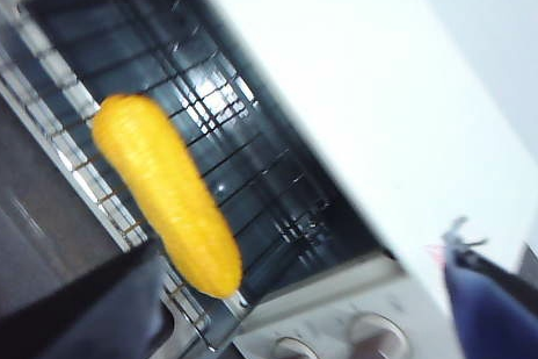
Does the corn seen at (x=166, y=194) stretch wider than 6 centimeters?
no
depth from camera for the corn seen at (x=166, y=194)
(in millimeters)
299 millimeters
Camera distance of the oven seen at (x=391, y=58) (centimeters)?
33.3 centimeters
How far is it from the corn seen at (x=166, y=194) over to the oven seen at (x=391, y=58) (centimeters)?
16.2 centimeters
